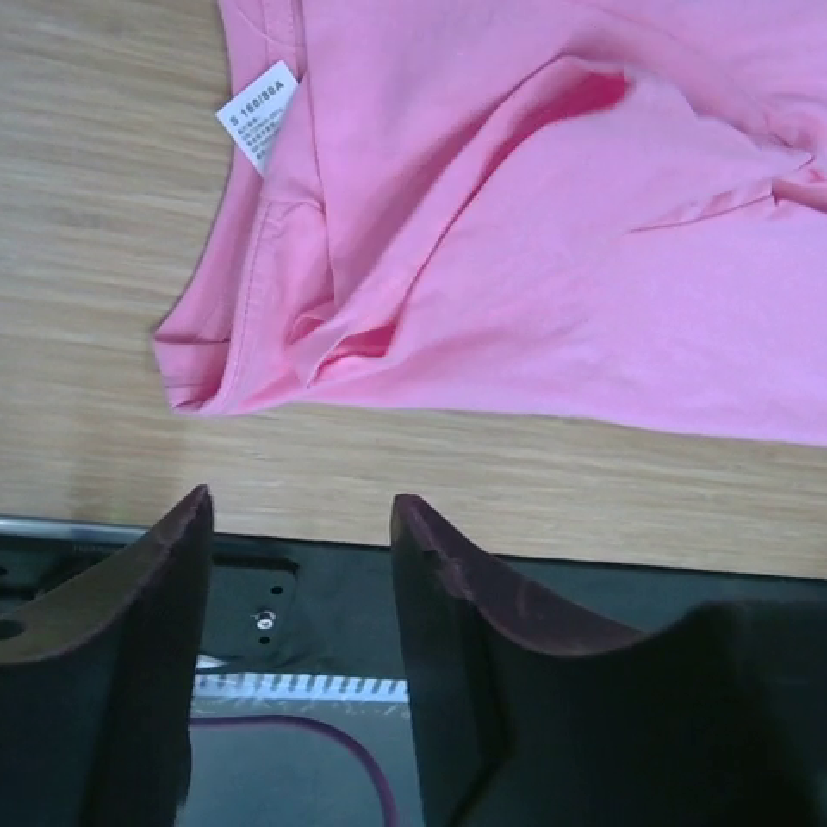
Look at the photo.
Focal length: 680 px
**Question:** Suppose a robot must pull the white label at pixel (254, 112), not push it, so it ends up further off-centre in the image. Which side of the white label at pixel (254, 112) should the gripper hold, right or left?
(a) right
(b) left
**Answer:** (b)

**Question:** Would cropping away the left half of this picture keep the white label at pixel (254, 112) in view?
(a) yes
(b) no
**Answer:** (b)

